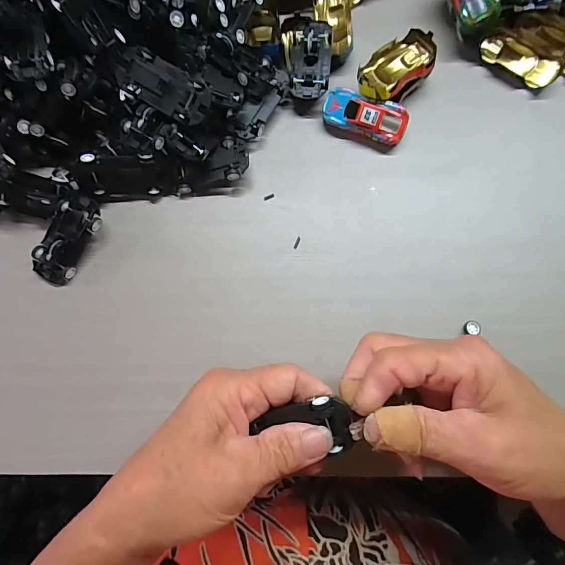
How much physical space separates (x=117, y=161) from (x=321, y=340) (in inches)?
7.37

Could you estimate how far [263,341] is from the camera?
265 millimetres

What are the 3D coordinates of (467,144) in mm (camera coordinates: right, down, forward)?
(142, -106, 300)

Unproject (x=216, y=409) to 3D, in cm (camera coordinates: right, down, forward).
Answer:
(-3.1, 6.0, 18.8)

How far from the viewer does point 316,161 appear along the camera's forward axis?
30.2 centimetres

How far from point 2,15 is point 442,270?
0.329 meters

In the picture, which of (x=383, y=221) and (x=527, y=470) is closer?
(x=527, y=470)

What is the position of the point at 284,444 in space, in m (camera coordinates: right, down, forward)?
(0.001, 0.079, 0.193)

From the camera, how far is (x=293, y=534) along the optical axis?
0.265m

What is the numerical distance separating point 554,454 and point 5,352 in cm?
33.7

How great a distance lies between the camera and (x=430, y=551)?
27.0cm

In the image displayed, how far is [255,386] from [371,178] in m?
0.184

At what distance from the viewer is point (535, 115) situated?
312 millimetres

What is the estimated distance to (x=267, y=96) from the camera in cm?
29.9

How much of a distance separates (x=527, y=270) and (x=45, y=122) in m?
0.362

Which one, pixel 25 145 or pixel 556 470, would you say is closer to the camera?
pixel 556 470

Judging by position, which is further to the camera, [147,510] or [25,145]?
[25,145]

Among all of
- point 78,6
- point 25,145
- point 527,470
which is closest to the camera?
point 527,470

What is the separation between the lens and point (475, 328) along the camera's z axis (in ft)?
0.877

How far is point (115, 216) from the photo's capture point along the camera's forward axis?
0.291 meters

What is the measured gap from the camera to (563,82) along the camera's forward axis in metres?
0.316

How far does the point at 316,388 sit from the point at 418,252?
0.131 m

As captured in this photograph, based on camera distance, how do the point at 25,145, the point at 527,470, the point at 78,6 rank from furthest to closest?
1. the point at 25,145
2. the point at 78,6
3. the point at 527,470
